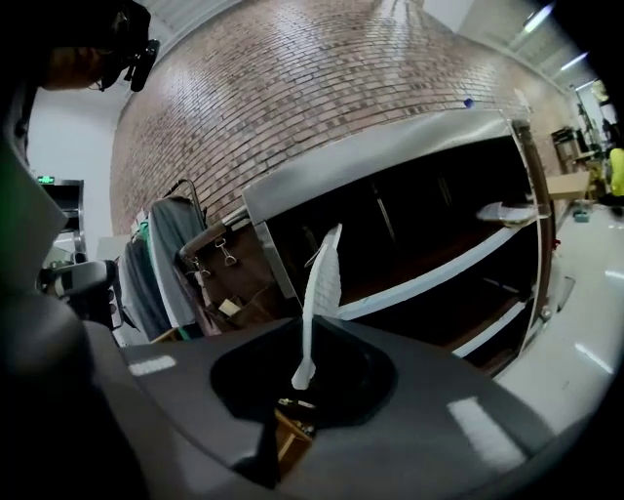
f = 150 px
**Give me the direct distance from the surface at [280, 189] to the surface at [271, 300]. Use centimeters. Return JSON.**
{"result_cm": 22.3}

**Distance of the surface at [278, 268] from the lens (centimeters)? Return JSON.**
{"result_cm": 27.5}

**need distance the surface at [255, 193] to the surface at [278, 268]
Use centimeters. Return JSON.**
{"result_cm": 14.9}

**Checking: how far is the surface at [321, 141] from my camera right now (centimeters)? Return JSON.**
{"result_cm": 68.0}

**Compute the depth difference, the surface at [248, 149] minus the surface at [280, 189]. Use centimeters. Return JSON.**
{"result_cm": 48.8}

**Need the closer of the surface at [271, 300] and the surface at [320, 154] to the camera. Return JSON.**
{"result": "surface at [320, 154]"}

